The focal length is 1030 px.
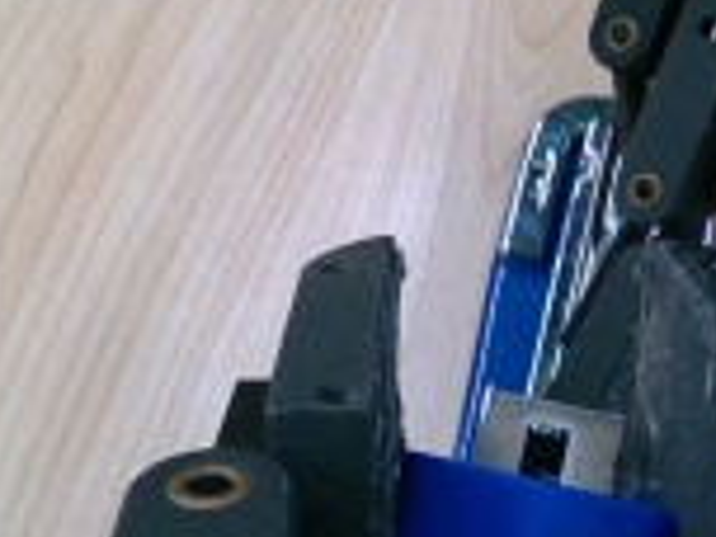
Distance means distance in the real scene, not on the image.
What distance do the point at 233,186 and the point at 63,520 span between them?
96 mm

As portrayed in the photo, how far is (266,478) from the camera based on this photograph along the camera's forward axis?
75mm

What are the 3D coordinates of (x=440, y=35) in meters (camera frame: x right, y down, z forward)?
(0.024, -0.066, 0.294)

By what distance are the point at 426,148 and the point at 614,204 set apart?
127mm

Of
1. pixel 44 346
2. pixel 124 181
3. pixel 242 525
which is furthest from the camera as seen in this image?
pixel 124 181

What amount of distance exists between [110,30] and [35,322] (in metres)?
0.099

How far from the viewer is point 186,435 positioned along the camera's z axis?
0.241 m

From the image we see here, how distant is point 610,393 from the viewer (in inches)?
5.86

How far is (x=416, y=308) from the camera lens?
0.819ft

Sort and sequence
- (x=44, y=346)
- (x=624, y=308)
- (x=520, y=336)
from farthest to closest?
(x=44, y=346) > (x=520, y=336) > (x=624, y=308)

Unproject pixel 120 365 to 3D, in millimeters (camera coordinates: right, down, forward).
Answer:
(-58, 24, 254)

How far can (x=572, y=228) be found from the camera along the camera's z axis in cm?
23.7

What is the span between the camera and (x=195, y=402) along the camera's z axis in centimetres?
24.5

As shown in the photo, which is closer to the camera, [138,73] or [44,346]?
[44,346]

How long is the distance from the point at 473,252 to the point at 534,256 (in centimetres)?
2.3

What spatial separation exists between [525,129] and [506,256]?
0.049 meters

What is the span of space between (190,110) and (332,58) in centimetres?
4.3

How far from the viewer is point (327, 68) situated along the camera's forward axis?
0.295 meters

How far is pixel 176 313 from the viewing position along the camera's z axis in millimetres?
259

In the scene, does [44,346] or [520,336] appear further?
[44,346]

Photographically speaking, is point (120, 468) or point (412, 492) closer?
point (412, 492)

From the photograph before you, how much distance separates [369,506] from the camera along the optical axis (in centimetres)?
7.8

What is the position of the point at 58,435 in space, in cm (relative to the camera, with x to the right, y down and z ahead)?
(-7.1, 4.0, 24.7)
